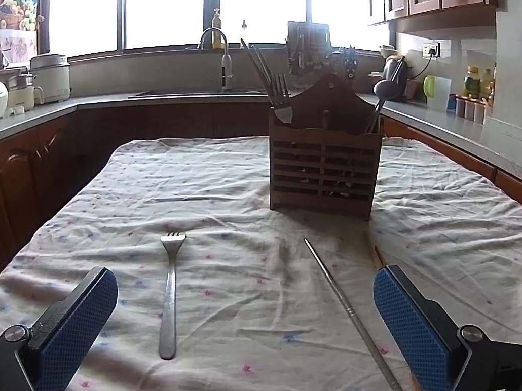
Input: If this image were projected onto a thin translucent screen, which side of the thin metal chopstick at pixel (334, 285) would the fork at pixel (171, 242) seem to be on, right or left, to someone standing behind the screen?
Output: Right
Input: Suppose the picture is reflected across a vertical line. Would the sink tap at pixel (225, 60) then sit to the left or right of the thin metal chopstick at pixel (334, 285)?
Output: Right
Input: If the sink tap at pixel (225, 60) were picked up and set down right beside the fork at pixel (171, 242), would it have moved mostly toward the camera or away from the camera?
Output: Toward the camera
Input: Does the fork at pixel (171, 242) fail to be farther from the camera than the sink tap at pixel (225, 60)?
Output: Yes
